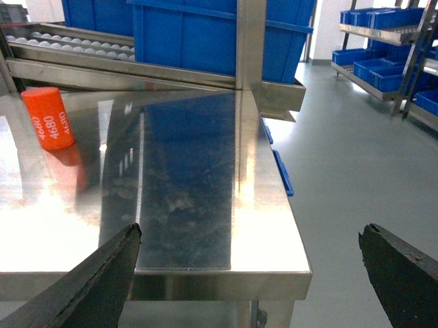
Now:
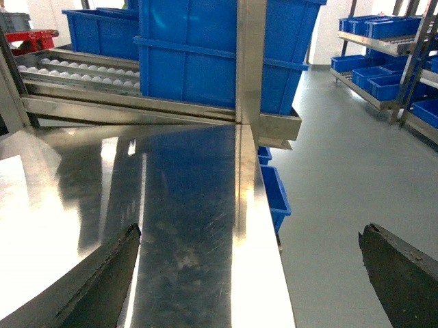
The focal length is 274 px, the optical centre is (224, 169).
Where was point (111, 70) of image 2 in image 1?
[106, 45]
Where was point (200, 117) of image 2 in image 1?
[199, 85]
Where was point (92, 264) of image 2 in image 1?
on the gripper
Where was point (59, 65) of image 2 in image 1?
[50, 39]
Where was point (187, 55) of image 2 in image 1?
[185, 16]
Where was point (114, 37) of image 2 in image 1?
[109, 11]
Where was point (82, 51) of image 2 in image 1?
[76, 27]
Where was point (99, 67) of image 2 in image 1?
[93, 42]
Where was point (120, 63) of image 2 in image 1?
[115, 39]
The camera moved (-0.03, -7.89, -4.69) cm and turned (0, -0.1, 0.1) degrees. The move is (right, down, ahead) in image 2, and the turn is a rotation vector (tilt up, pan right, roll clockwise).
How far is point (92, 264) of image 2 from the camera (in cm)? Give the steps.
Same point in image 1: it moves with the camera, so can't triangulate
Depth by eye ≈ 7.8 cm
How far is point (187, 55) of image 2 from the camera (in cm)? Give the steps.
Same point in image 1: (185, 16)
Lens distortion: small
Without the rotation = (185, 16) rotated by (0, 0.1, -0.1) degrees = (185, 16)
Disparity in y = 16 - 55 = -39 px
Pixels from centre = 16 - 169 = -153 px
Depth = (focal length × move down - pixels from centre × move ahead) / disparity = (274 × (-7.89) - (-153) × (-4.69)) / (-39) = (-2161.86 - 717.57) / (-39) = -2879.43 / (-39) = 73.8 cm
